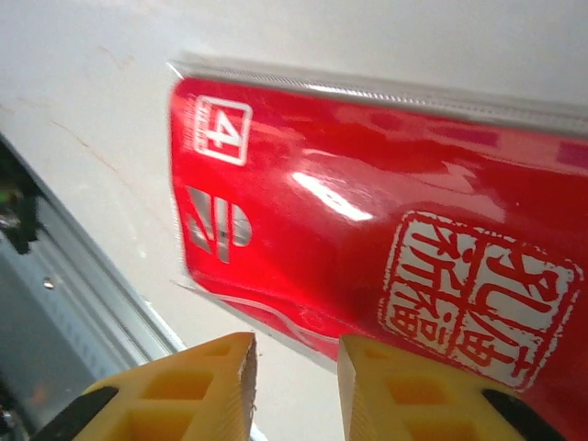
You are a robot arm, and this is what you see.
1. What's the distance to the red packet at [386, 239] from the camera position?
8.6 cm
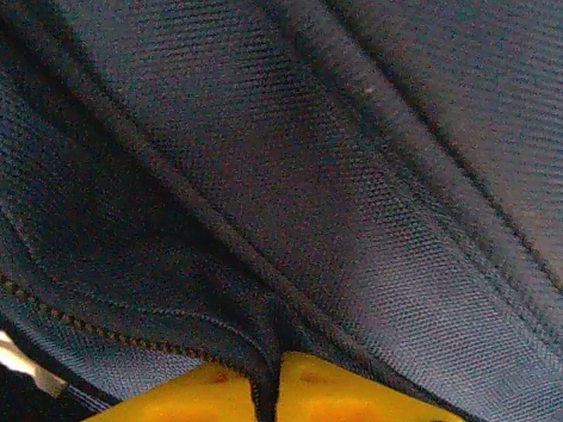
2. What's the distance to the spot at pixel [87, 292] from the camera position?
8.4 cm
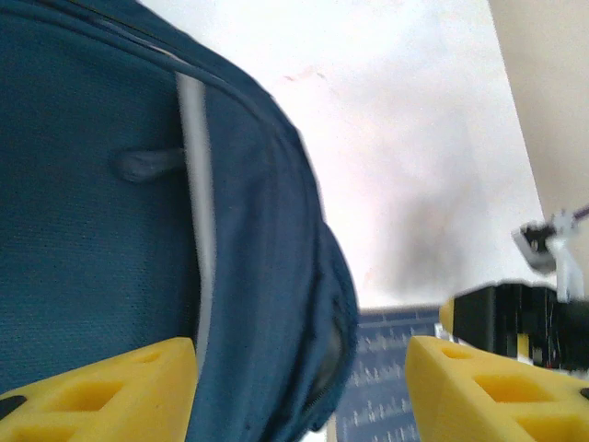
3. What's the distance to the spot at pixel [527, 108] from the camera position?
62.7 cm
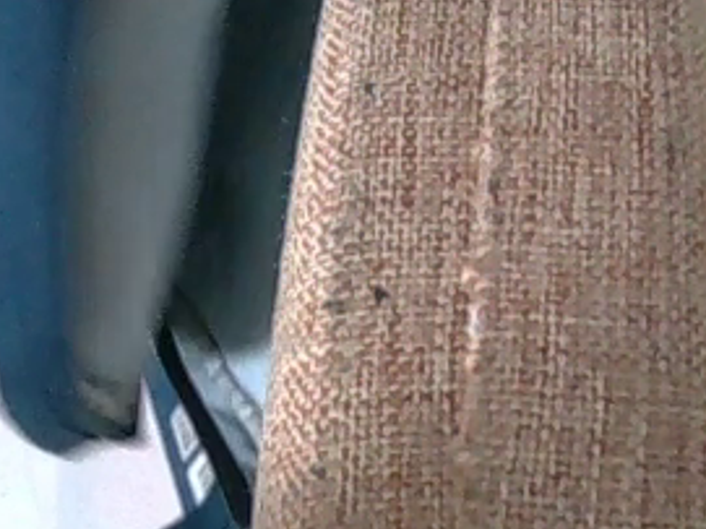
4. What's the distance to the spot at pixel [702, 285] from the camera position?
6.2 cm
